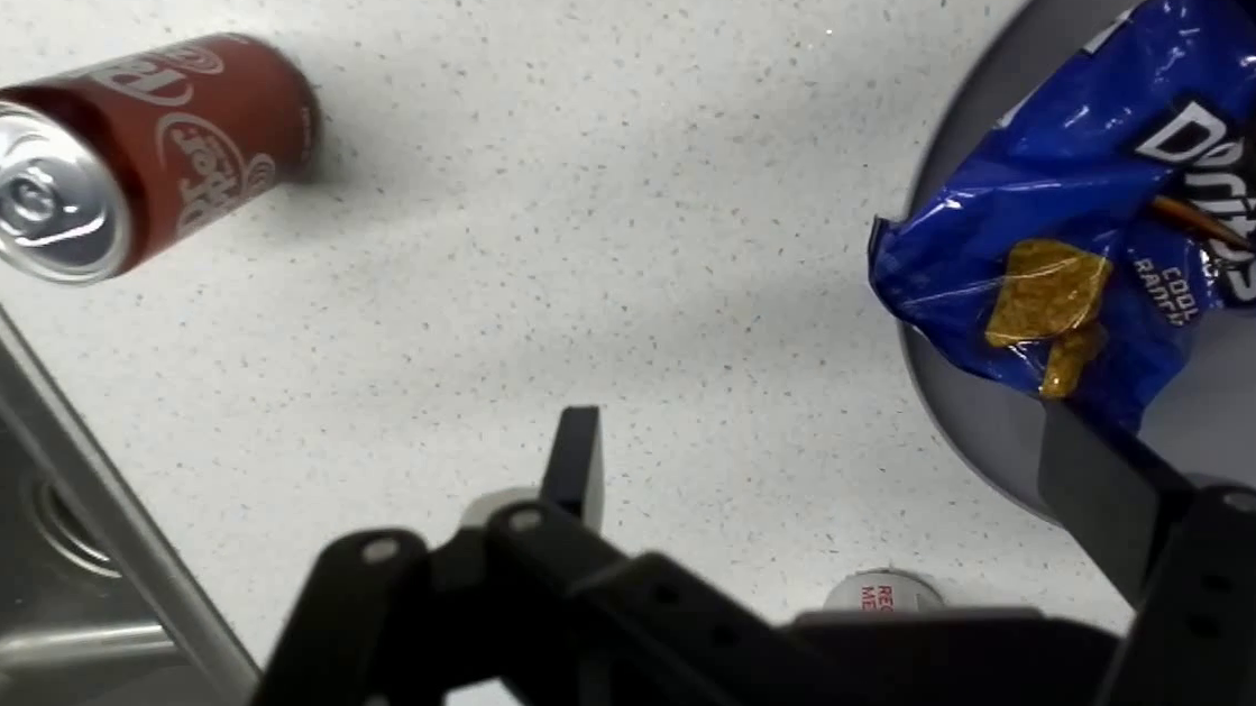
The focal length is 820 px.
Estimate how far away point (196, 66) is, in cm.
26.5
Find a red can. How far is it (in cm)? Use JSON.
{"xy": [104, 156], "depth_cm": 22.2}
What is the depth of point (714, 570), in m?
0.40
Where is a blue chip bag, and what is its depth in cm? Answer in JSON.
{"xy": [1162, 195], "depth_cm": 24.0}
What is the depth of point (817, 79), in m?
0.28
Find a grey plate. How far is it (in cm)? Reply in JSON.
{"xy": [1252, 414], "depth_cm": 31.6}
